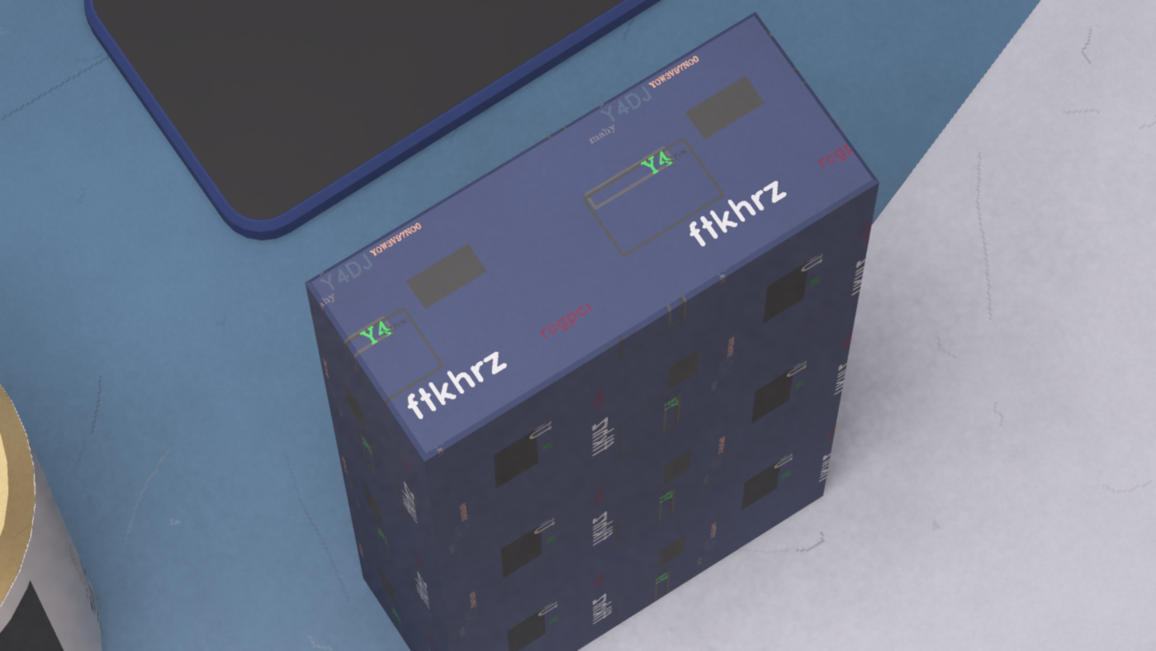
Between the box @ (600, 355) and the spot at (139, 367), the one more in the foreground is the box @ (600, 355).
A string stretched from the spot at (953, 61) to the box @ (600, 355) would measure 22.5 cm.
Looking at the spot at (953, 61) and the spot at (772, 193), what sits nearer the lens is the spot at (772, 193).
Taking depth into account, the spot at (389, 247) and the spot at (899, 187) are 21.3 cm apart.
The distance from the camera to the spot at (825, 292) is 68.7 cm.
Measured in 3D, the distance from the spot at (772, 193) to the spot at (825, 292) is 4.2 cm.
